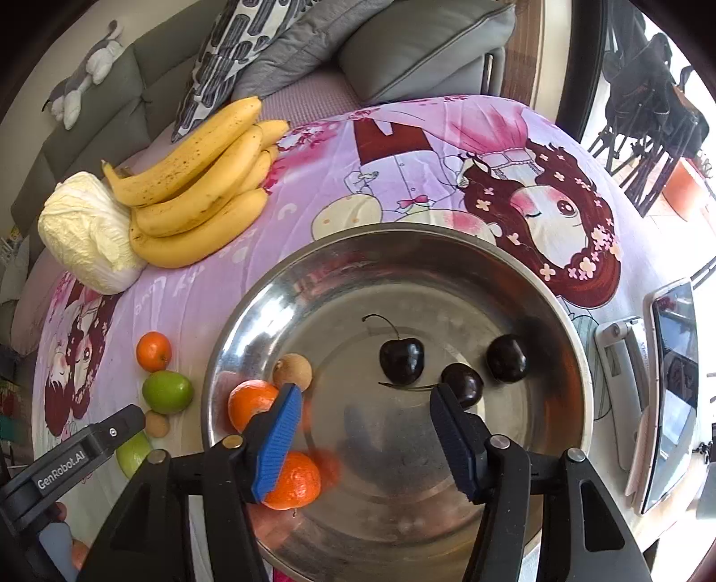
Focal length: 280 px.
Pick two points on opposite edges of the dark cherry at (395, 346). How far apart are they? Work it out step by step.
Physical span ≈ 2.3 cm
Endpoints: (379, 353), (415, 338)
Span in the image = sqrt((415 - 379)^2 + (353 - 338)^2) = 39 px
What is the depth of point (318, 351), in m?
0.181
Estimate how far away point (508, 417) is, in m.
0.142
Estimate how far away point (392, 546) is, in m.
0.122
